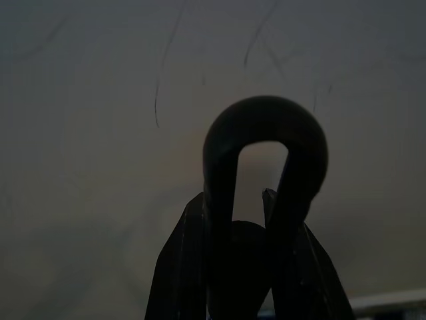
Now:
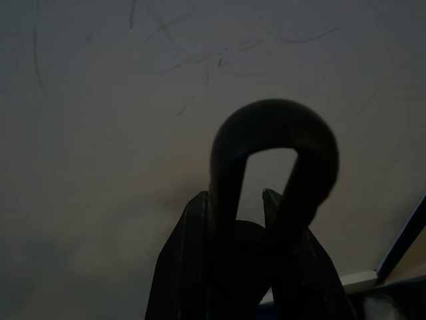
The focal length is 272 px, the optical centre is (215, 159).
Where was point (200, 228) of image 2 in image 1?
on the gripper
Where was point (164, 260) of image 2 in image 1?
on the gripper
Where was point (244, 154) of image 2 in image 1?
on the gripper
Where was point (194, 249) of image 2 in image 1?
on the gripper
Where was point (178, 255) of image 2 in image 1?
on the gripper
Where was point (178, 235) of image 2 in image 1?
on the gripper
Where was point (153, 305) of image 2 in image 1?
on the gripper
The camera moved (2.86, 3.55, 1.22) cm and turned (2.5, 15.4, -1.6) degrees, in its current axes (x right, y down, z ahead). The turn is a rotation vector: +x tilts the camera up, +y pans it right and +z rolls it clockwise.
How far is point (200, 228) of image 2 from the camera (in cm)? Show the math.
Same point in image 1: it moves with the camera, so can't triangulate
Depth: about 7.5 cm
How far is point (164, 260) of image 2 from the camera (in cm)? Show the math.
Same point in image 1: it moves with the camera, so can't triangulate
Depth: about 7.1 cm
